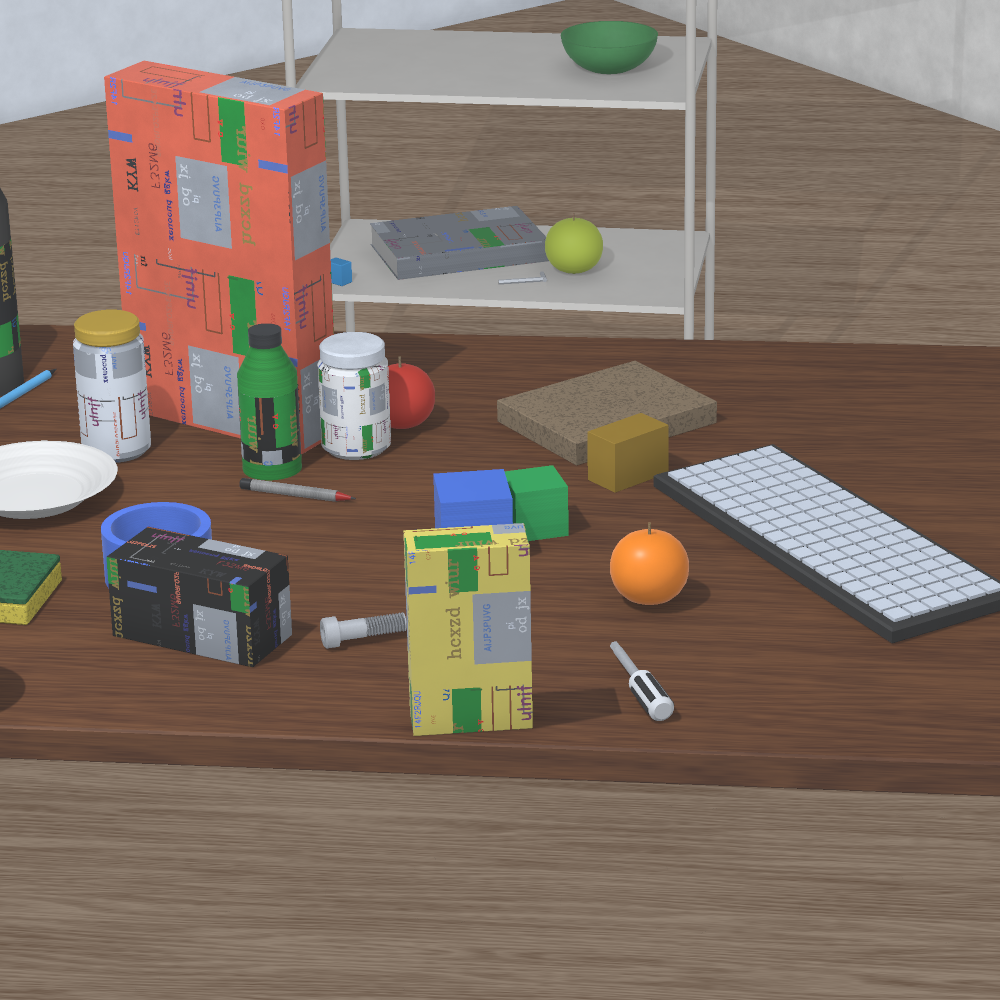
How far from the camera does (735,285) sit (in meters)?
5.012

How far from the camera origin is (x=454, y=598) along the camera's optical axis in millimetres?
2294

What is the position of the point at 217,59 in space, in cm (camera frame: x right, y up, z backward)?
(-56.6, 88.2, -611.8)

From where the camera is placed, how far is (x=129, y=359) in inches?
109.38

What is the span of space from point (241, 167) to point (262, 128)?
0.159 feet

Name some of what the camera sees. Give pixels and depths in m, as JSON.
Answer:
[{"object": "bottle", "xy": [268, 407], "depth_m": 2.746}, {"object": "bolt", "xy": [359, 628], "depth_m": 2.471}]

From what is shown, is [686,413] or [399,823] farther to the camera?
[399,823]

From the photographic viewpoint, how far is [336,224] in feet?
17.450

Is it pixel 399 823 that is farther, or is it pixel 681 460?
pixel 399 823

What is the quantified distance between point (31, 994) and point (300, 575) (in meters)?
0.803

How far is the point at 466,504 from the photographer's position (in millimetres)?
2583

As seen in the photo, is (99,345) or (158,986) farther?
(158,986)

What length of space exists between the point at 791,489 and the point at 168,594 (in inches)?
22.91

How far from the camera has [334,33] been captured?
169.88 inches

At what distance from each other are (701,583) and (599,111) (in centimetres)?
340.5

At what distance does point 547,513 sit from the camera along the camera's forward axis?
264.4cm

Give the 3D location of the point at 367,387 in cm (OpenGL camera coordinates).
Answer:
(-12.1, 10.2, -278.1)

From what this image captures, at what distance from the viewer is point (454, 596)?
2.293 m
